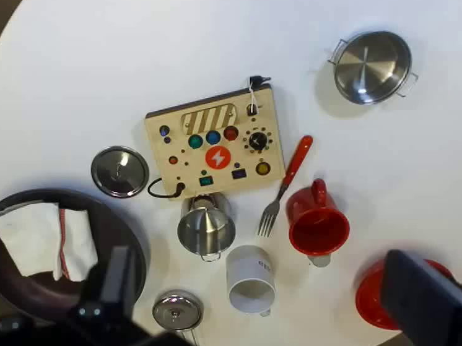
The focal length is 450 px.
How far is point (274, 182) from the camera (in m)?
0.753
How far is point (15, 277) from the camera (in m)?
0.922
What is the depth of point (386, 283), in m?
0.161
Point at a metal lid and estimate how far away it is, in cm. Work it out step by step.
Pixel: (119, 168)
Opposite edges: (91, 172), (148, 172)
Apparent size = 148 - 91 = 57 px
Actual size ≈ 9.9 cm
Depth = focal length × actual size / apparent size = 450 × 9.9 / 57 = 78.2 cm
